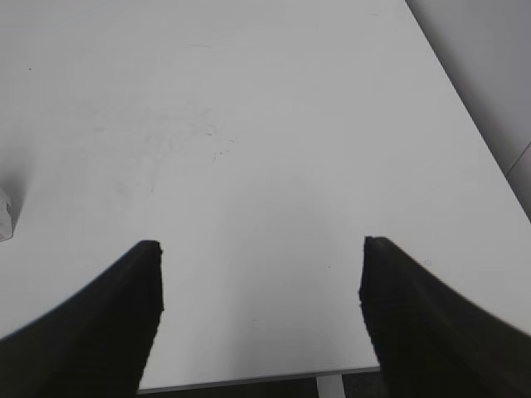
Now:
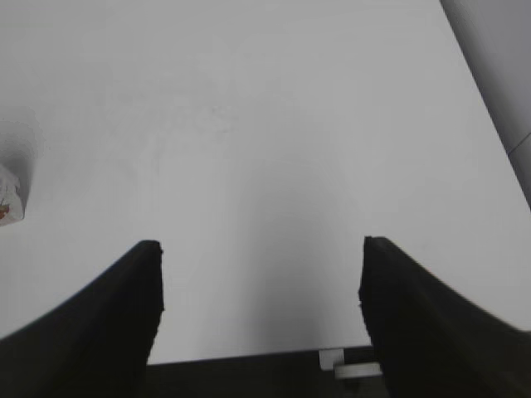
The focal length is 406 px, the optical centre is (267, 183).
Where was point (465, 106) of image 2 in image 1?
[458, 130]
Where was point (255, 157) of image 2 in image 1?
[251, 177]
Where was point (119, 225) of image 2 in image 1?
[110, 243]
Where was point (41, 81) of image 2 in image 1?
[41, 109]
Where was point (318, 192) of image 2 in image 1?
[314, 211]
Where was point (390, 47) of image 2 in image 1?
[382, 79]
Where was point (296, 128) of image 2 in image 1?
[292, 151]
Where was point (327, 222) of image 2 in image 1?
[324, 240]
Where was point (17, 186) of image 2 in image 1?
[9, 204]
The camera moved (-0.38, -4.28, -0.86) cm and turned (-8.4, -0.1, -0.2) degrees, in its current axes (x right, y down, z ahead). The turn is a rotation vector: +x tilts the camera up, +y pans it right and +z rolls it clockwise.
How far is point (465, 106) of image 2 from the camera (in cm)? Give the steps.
Match in image 1: (458, 130)
Lens distortion: small
With the camera's turn undone = (458, 130) rotated by (8.4, 0.1, 0.2) degrees = (465, 68)
Disparity in y = 68 - 106 = -38 px
Pixels from centre = 68 - 183 = -115 px
Depth = (focal length × move down - pixels from centre × move ahead) / disparity = (406 × (-4.28) - (-115) × (-0.86)) / (-38) = (-1737.68 - 98.9) / (-38) = -1836.58 / (-38) = 48.3 cm
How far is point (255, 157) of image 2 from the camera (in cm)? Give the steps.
Match in image 1: (251, 177)
Lens distortion: small
With the camera's turn undone = (251, 177) rotated by (8.4, 0.1, 0.2) degrees = (252, 117)
Disparity in y = 117 - 157 = -40 px
Pixels from centre = 117 - 183 = -66 px
Depth = (focal length × move down - pixels from centre × move ahead) / disparity = (406 × (-4.28) - (-66) × (-0.86)) / (-40) = (-1737.68 - 56.76) / (-40) = -1794.44 / (-40) = 44.9 cm
